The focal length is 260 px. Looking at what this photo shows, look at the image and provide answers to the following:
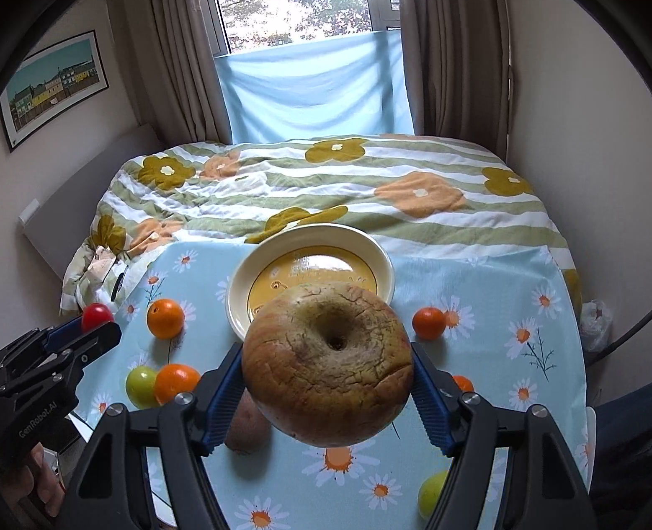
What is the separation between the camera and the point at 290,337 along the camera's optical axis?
0.271 ft

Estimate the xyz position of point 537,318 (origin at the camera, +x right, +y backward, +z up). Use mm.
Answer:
(267, -237, -62)

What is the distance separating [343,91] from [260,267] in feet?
4.397

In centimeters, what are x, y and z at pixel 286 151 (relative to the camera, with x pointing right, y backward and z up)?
(-17.5, -107.2, 51.2)

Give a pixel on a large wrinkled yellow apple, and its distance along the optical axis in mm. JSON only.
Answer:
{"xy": [327, 367], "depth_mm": 77}

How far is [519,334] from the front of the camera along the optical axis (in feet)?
0.757

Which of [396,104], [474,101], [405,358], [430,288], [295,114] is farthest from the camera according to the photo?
[295,114]

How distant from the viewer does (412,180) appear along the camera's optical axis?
0.799 m

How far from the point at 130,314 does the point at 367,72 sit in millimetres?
1502

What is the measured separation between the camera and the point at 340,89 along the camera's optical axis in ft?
4.003

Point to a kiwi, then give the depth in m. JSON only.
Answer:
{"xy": [245, 430], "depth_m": 0.182}

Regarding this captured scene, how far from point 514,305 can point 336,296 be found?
0.286 meters

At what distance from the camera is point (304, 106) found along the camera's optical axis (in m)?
1.311

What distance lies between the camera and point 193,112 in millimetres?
1206

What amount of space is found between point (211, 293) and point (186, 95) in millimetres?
1462

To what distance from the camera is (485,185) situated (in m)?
0.748

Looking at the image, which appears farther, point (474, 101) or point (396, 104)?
point (396, 104)

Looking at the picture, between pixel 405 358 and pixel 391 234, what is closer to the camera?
pixel 405 358

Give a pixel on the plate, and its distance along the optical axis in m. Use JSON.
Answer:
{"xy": [241, 288], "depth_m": 0.317}

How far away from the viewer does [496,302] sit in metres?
0.267
